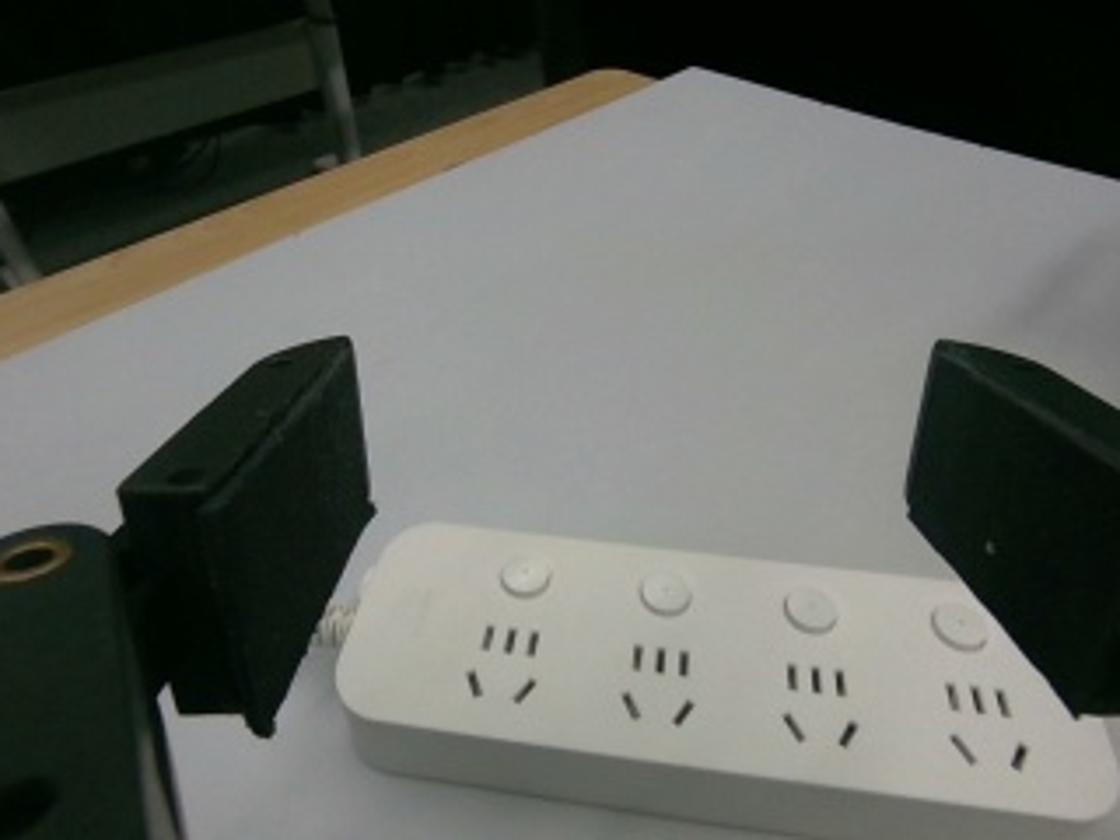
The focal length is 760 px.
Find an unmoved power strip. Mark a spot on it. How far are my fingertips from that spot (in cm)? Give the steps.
Where the fingertips would meet: pixel (618, 387), depth ≈ 10.8 cm
Unmoved power strip: pixel (810, 701), depth ≈ 20.2 cm
Ahead = object depth - fingertip depth = 20.2 - 10.8 = 9.4 cm
Right of the fingertips ≈ 5.5 cm
Down from the fingertips ≈ 8.0 cm
Straight-line distance = √(ahead² + right² + down²) = √(9.4² + 5.5² + 8.0²) = 13.5 cm
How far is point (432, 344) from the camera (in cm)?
37.3
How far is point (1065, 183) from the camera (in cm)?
51.5
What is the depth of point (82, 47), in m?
1.872
